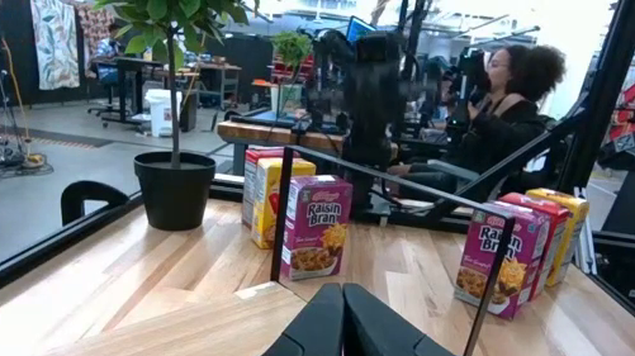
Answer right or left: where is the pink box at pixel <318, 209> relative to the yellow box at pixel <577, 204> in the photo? left
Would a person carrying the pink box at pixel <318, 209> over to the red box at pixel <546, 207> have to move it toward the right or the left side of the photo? right
